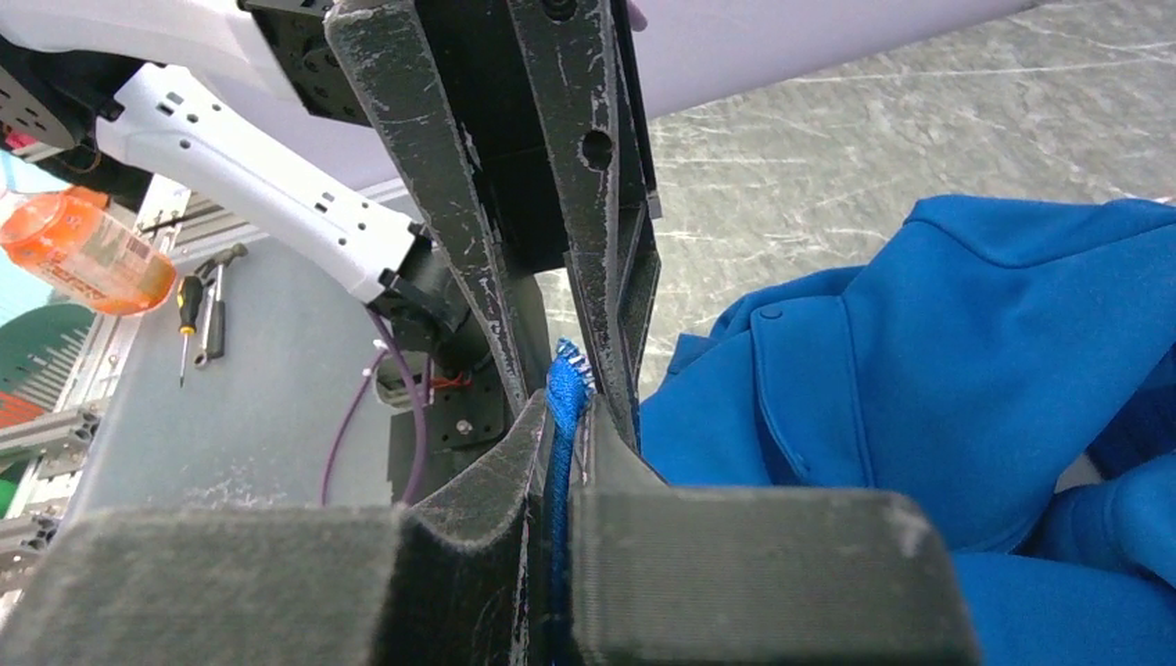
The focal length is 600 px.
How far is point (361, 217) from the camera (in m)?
0.442
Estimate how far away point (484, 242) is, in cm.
15.1
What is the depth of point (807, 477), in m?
0.368
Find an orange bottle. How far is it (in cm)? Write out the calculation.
Location: (63, 239)
Endpoints: (58, 288), (103, 213)
Size in pixels = √((103 − 58)² + (288 − 213)²) = 87 px
True size ≈ 9.8 cm
Depth = focal length × true size / size in pixels = 600 × 9.8 / 87 = 67.6 cm
